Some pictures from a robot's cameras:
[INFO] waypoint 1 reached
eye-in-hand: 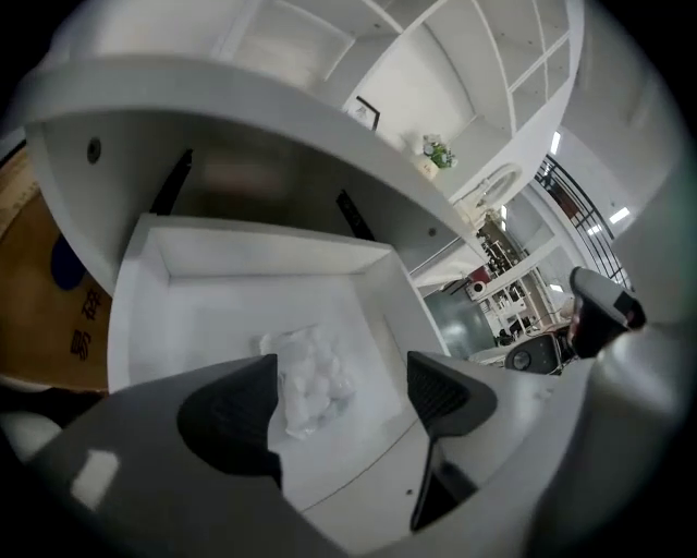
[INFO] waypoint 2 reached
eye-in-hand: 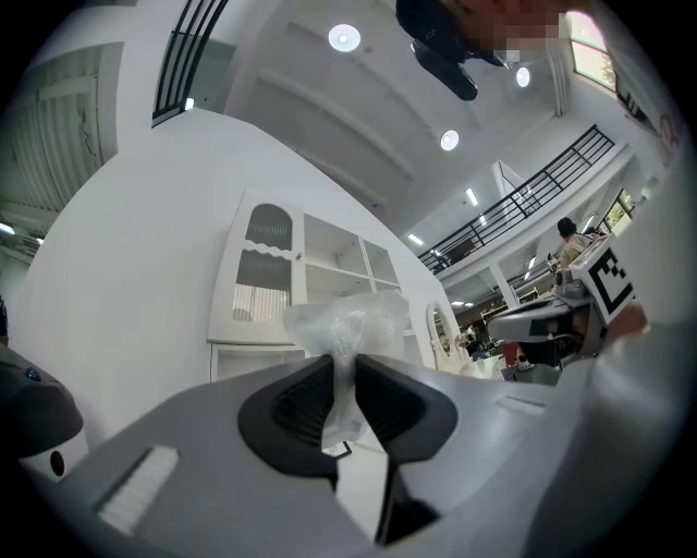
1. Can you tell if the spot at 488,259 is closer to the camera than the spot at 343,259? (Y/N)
N
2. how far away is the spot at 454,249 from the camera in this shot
443.0 cm
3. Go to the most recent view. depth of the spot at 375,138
394.4 cm
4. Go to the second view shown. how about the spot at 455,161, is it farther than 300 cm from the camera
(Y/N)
Y
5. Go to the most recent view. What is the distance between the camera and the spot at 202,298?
54.0 cm
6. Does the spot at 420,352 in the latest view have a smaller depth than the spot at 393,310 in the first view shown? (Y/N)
N
